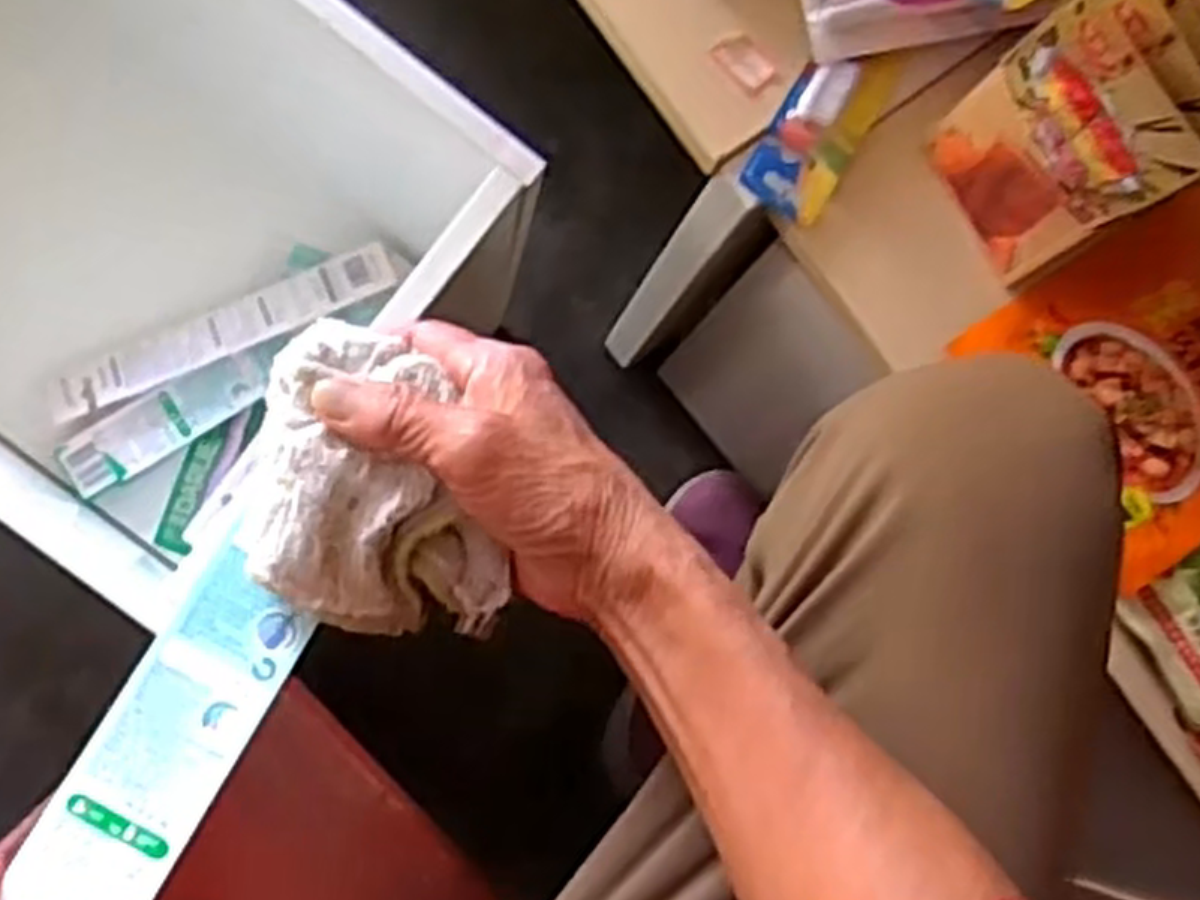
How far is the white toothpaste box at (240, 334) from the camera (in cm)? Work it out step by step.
Opposite edges: (51, 405), (398, 256)
Physical span ≈ 24.9 cm
Span in pixels = sqrt((398 - 51)^2 + (405 - 256)^2) = 378 px
Focal length ≈ 1160 px
Distance from the camera = focal length * physical span / span in pixels = 1160 * 24.9 / 378 = 76.4 cm
